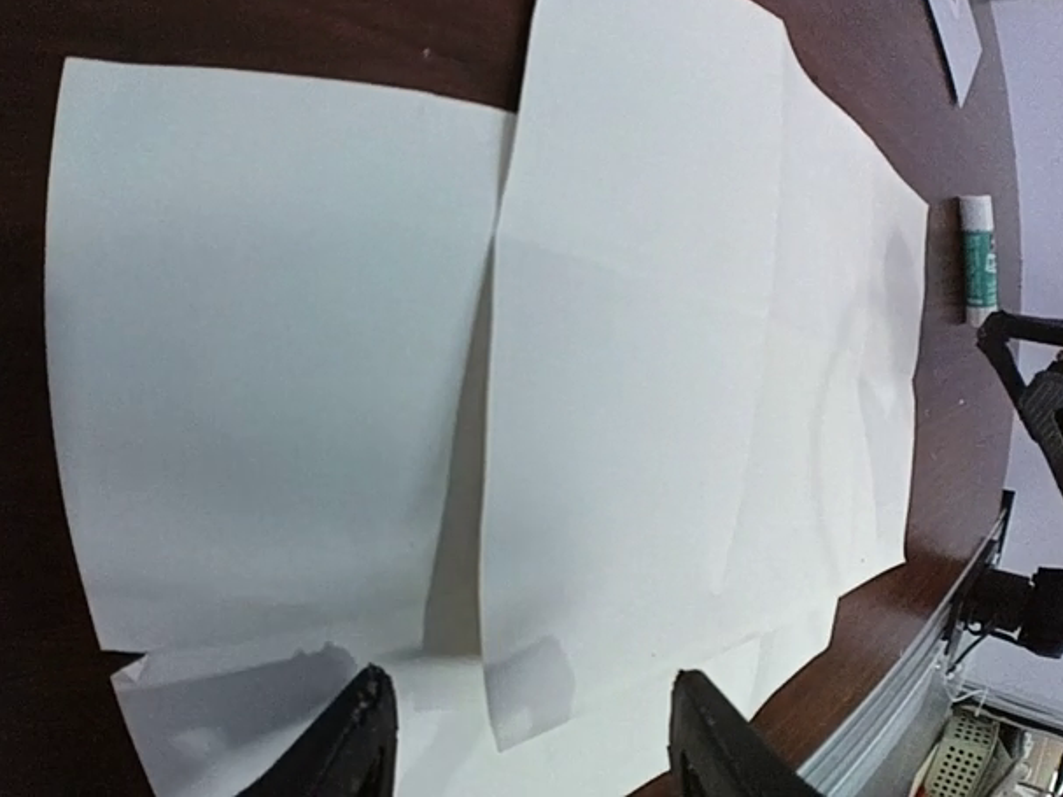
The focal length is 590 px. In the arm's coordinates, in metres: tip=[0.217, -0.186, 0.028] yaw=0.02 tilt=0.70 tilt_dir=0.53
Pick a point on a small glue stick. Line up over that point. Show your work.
Small glue stick: at (976, 209)
Where the gripper would land: (472, 652)
Offset right in the picture ≈ 0.364 m
Offset up in the picture ≈ 0.154 m
Picture right, in the arm's axes = (cos(yaw), sin(yaw)) = (cos(0.02), sin(0.02)) = (1.000, 0.020)
Picture up, in the arm's axes = (-sin(yaw), cos(yaw)) = (-0.020, 1.000)
Move = offset right × picture right + offset up × picture up = 0.364 × (1.000, 0.020) + 0.154 × (-0.020, 1.000) = (0.361, 0.161) m
Target = tip + move = (0.217, -0.186) + (0.361, 0.161) = (0.578, -0.025) m
Length of the move = √(0.361² + 0.161²) = 0.395 m
Already lined up (within 0.02 m)? 0.395 ≥ 0.02, so no
